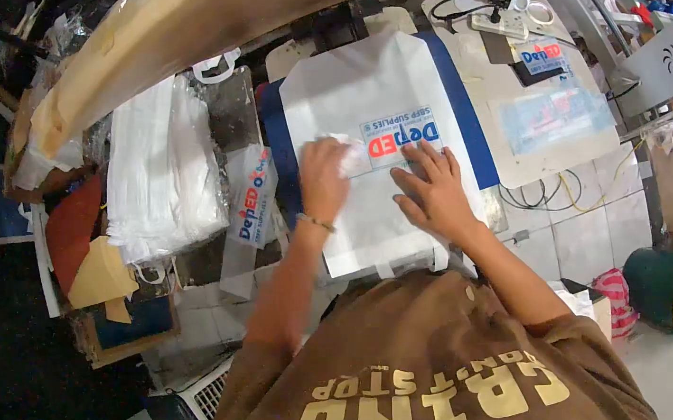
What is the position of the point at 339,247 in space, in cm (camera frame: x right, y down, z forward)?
(0.4, 6.5, 51.2)

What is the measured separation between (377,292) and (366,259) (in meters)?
0.06

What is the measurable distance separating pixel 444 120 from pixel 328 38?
0.34 meters

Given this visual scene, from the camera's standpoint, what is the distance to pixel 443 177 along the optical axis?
428mm

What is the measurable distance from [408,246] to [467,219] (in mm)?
118

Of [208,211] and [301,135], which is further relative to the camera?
[208,211]

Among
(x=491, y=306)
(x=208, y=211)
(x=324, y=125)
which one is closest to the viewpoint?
(x=491, y=306)

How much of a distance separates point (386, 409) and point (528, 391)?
0.417 ft

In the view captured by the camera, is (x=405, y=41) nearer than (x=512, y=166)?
Yes

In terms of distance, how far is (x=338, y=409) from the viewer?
8.34 inches

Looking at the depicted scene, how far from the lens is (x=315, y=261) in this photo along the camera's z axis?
0.46 meters

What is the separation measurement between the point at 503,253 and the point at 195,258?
716 mm

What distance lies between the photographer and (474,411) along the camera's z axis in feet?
0.59

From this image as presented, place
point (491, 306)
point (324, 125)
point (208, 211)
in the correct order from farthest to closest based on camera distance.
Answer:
point (208, 211) > point (324, 125) > point (491, 306)

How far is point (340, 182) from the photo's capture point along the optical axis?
0.46 metres

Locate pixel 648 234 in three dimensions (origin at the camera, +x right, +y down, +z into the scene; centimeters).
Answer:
(164.3, 15.2, 87.4)

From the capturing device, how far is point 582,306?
678 millimetres

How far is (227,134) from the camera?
702mm

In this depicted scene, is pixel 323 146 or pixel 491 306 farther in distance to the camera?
pixel 323 146

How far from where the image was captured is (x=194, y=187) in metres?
0.63

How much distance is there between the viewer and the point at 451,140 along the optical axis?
462 mm

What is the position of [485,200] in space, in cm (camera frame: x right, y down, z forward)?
(25.5, -1.6, 45.6)

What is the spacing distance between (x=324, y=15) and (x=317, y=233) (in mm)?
522
